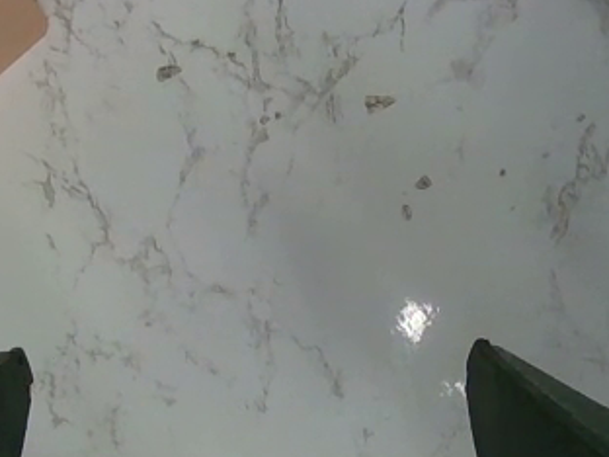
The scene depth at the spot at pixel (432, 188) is 27.9 centimetres.
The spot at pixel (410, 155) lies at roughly 28.1 centimetres from the camera.
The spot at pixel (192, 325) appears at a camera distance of 30.4 centimetres.
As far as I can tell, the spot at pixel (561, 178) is 26.8 centimetres from the camera.
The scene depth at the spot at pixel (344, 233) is 28.7 centimetres.
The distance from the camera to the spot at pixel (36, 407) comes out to 32.3 centimetres.
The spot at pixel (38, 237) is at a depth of 32.2 centimetres.
